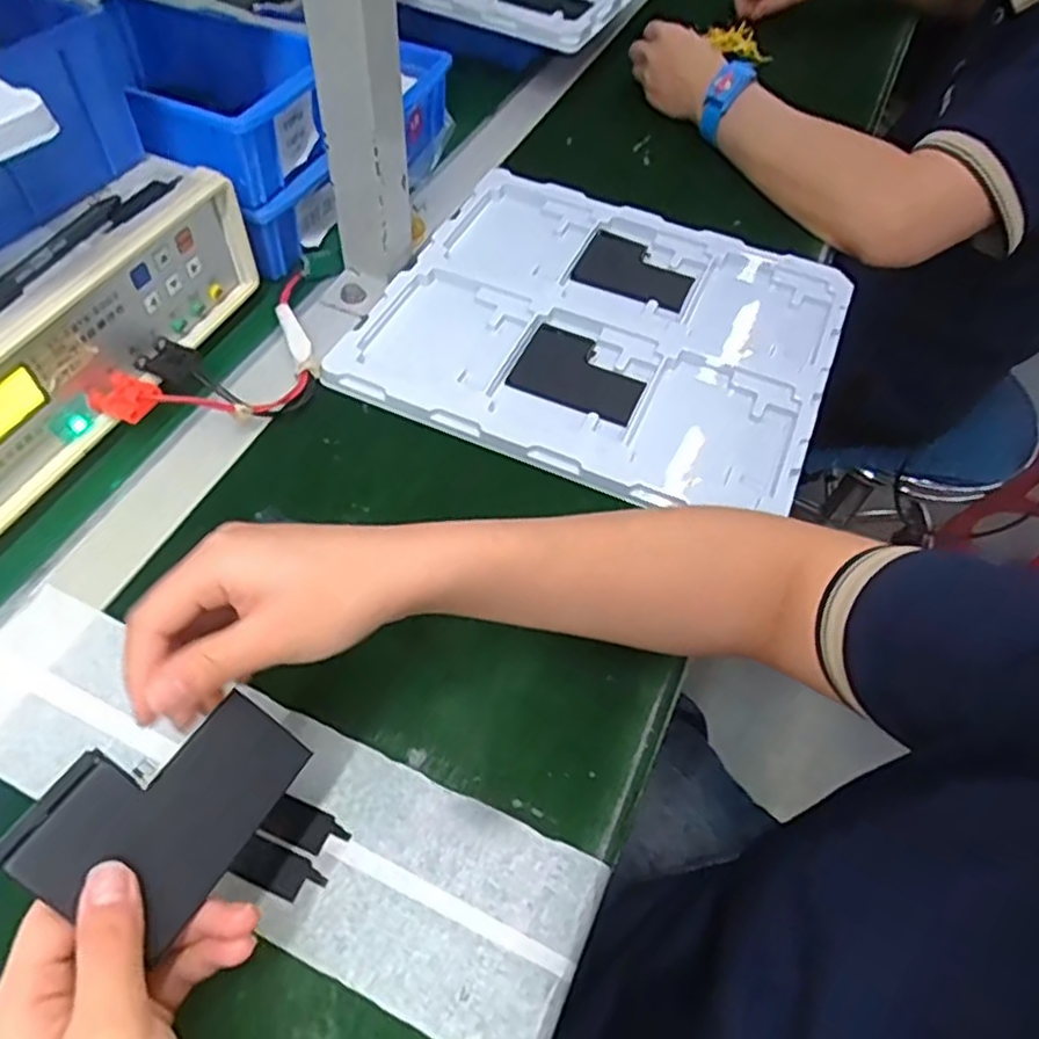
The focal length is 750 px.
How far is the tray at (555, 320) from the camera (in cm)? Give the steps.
Opposite edges: (329, 350), (797, 488)
Actual size ≈ 36.1 cm
Size in the image = √((797 - 329)² + (488 - 350)²) = 488 px
Depth = focal length · actual size / size in the image = 750 · 36.1 / 488 = 55.5 cm
